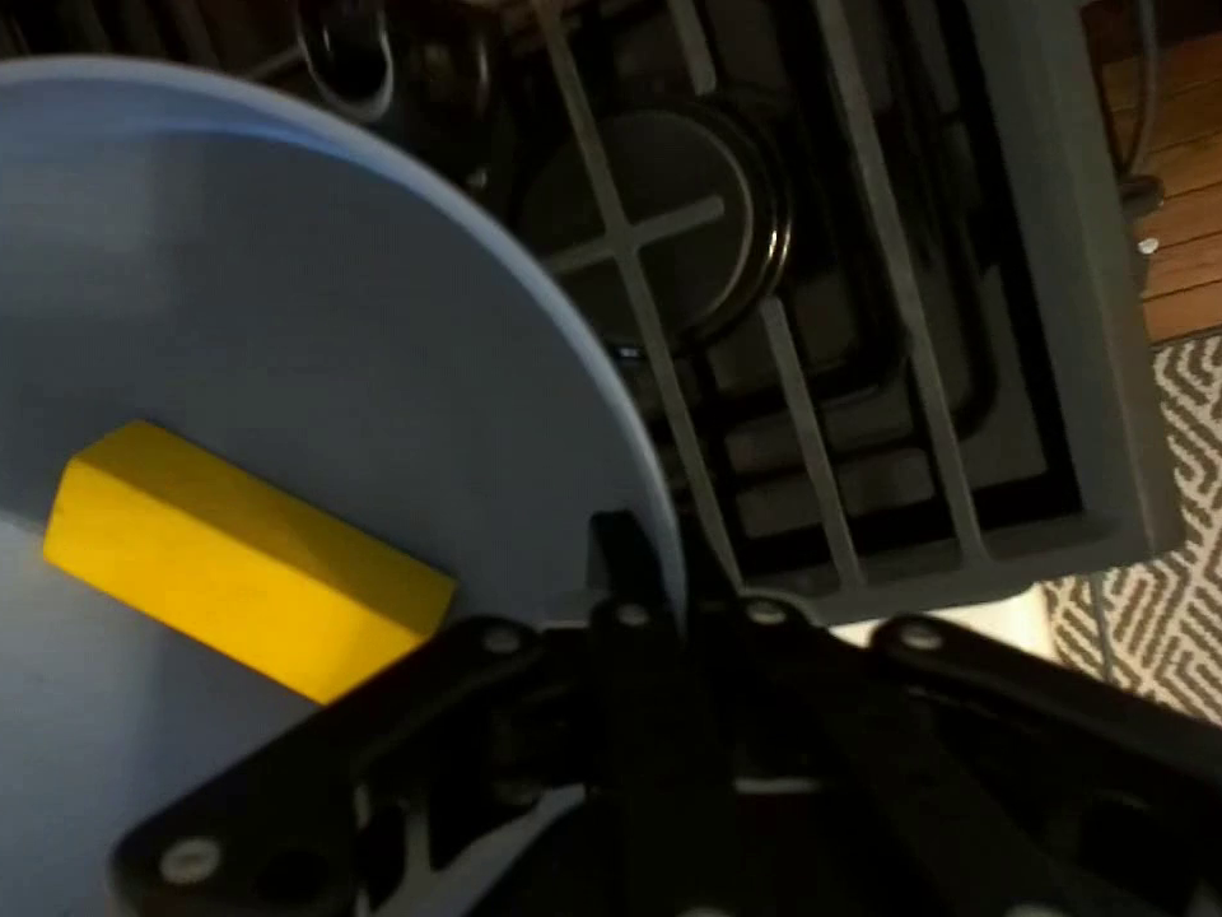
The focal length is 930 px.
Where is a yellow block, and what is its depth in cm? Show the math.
Pixel: (201, 545)
Endpoints: (204, 641), (280, 492)
Apparent size = √((280 − 204)² + (641 − 492)²) = 167 px
True size ≈ 3.8 cm
Depth = focal length × true size ÷ apparent size = 930 × 3.8 ÷ 167 = 21.2 cm
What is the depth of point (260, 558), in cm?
20.8
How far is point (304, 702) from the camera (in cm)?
23.5
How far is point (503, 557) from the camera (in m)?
0.21
